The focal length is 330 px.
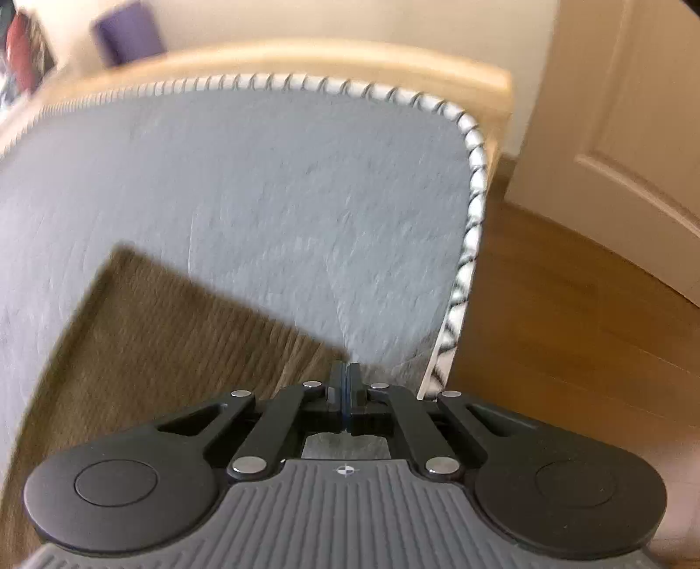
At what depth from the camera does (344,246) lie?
0.206 m

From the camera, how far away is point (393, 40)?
61.7 cm

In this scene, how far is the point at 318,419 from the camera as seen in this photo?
9.2cm

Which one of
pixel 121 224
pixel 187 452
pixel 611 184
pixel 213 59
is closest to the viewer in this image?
pixel 187 452

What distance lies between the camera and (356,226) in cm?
21.4

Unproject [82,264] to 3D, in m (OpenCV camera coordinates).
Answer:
(-0.248, -0.029, 0.228)

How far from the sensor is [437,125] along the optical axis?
10.32 inches

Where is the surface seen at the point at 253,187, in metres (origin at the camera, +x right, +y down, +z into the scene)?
(-0.077, -0.087, 0.245)

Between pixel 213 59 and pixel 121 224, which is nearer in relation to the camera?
pixel 121 224

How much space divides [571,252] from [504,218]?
0.786 feet

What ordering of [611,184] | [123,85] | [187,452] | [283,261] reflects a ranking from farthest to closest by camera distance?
[611,184], [123,85], [283,261], [187,452]

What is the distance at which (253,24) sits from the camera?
2.173 ft

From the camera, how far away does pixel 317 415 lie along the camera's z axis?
92 mm

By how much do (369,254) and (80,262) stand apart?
0.877 ft

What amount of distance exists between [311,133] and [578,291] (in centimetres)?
85.0

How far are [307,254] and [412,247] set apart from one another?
2.60 inches

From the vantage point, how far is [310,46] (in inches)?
13.64

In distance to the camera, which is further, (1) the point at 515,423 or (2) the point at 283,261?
(2) the point at 283,261

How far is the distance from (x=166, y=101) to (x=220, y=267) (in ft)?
1.260

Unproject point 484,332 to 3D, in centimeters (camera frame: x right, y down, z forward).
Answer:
(31.9, 8.8, 73.6)

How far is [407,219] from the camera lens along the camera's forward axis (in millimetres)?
213

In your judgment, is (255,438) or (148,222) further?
(148,222)

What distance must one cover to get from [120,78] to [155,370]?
713 millimetres
